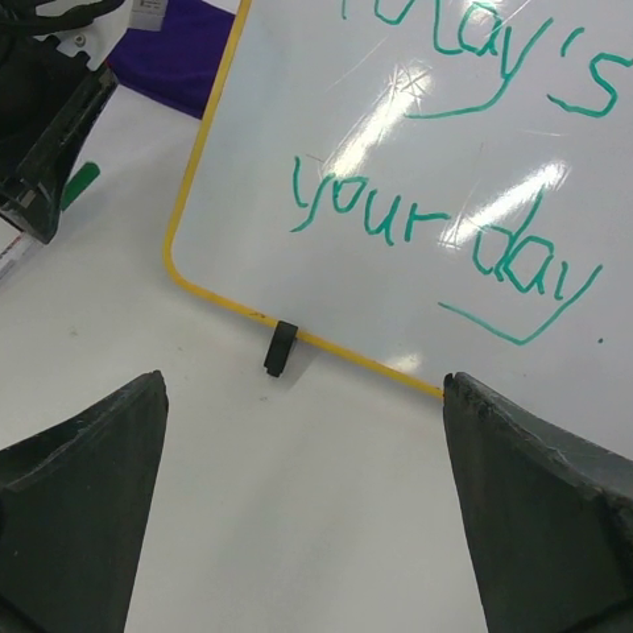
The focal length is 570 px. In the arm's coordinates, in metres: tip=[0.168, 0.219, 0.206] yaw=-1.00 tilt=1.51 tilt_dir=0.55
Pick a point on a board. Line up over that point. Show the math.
Board: pixel (524, 190)
Going straight down, the gripper lands at: (232, 558)
Error right in the image: about 0.139 m
Error up in the image: about 0.174 m
Image right, in the arm's axes = (cos(yaw), sin(yaw)) = (cos(-1.00), sin(-1.00)) = (0.540, -0.841)
Image up, in the arm's axes = (-sin(yaw), cos(yaw)) = (0.841, 0.540)
Move = error right * image right + error up * image up = 0.139 * (0.540, -0.841) + 0.174 * (0.841, 0.540) = (0.221, -0.023) m
Goal = tip + move = (0.168, 0.219) + (0.221, -0.023) = (0.389, 0.196) m
Distance to move = sqrt(0.221^2 + (-0.023)^2) = 0.222 m
Already lined up (within 0.02 m)? 0.222 >= 0.02, so no
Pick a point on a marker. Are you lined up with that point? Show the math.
Marker: pixel (23, 247)
Going straight down, the gripper lands at: (232, 558)
Error right in the image: about -0.155 m
Error up in the image: about 0.185 m
Image right, in the arm's axes = (cos(yaw), sin(yaw)) = (cos(-1.00), sin(-1.00)) = (0.540, -0.841)
Image up, in the arm's axes = (-sin(yaw), cos(yaw)) = (0.841, 0.540)
Move = error right * image right + error up * image up = -0.155 * (0.540, -0.841) + 0.185 * (0.841, 0.540) = (0.072, 0.230) m
Goal = tip + move = (0.168, 0.219) + (0.072, 0.230) = (0.240, 0.449) m
Distance to move = sqrt(0.072^2 + 0.230^2) = 0.241 m
Lined up (within 0.02 m)? 0.241 >= 0.02, so no
